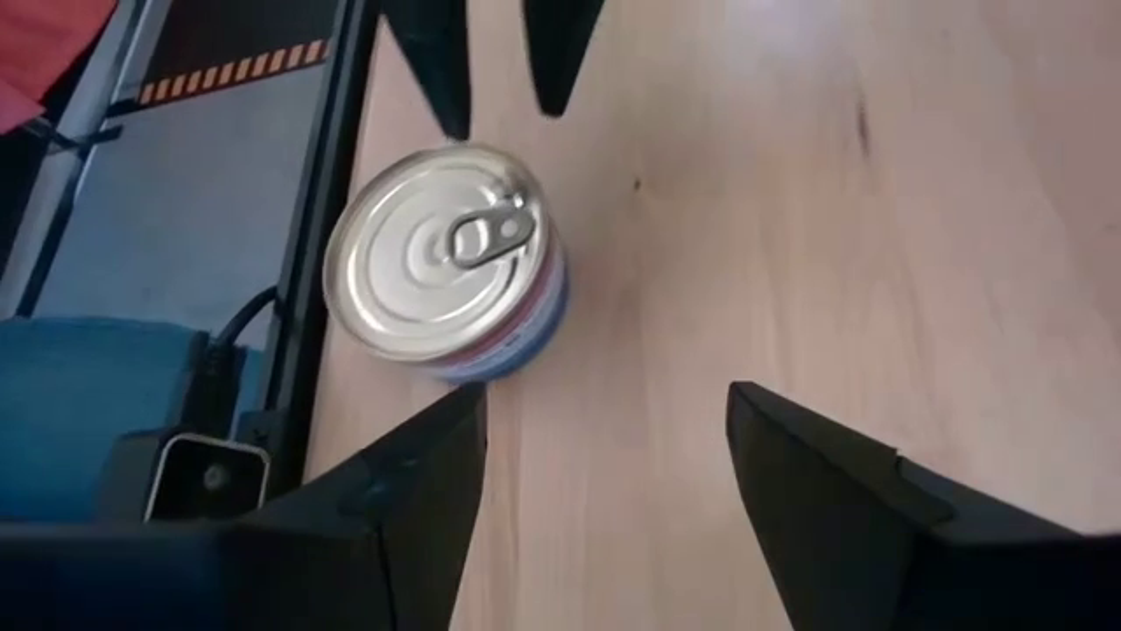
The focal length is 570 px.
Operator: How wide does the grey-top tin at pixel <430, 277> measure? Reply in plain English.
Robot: Edge to edge, the grey-top tin at pixel <430, 277> spans 8.1 cm.
